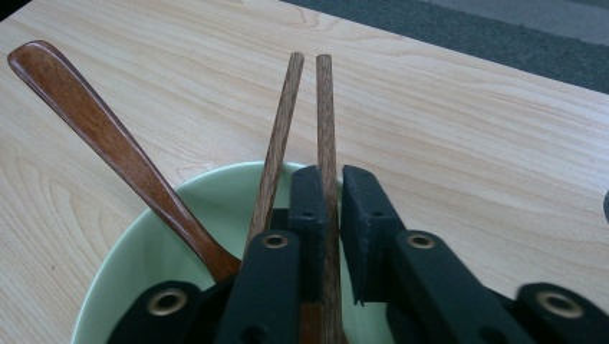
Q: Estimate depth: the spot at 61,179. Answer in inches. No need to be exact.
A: 9 in
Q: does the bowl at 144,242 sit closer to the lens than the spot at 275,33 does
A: Yes
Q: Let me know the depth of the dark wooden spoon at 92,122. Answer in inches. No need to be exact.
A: 5 in
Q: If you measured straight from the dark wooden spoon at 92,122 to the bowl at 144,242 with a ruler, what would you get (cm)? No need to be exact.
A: 5 cm
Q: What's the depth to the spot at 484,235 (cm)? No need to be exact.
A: 17 cm
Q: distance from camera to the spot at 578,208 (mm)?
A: 177 mm
